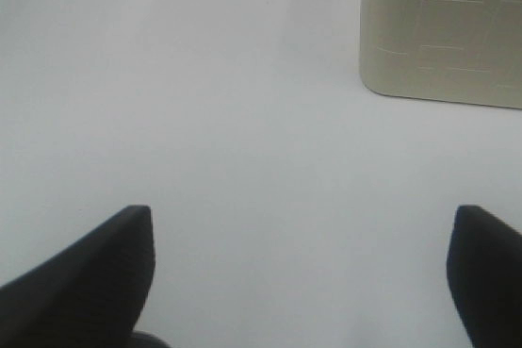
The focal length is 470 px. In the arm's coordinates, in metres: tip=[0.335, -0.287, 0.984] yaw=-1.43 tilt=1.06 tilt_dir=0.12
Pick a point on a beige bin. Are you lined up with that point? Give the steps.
Beige bin: at (481, 22)
Where the gripper would land if lowered vertically: below the picture
Gap right in the picture ≈ 0.148 m
Gap up in the picture ≈ 0.238 m
Picture right, in the arm's axes = (cos(yaw), sin(yaw)) = (cos(-1.43), sin(-1.43)) = (0.140, -0.990)
Picture up, in the arm's axes = (-sin(yaw), cos(yaw)) = (0.990, 0.140)
Move = gap right * picture right + gap up * picture up = 0.148 * (0.140, -0.990) + 0.238 * (0.990, 0.140) = (0.256, -0.113) m
New position = tip + move = (0.335, -0.287) + (0.256, -0.113) = (0.591, -0.400) m
Distance to move = sqrt(0.256^2 + (-0.113)^2) = 0.280 m
Lined up (within 0.02 m)? 0.280 >= 0.02, so no
